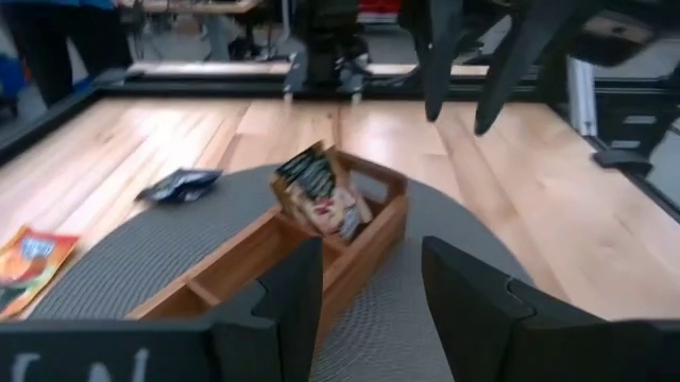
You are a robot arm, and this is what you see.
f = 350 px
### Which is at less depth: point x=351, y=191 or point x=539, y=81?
point x=351, y=191

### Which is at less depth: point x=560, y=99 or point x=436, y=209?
point x=436, y=209

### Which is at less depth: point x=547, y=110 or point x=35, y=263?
point x=35, y=263

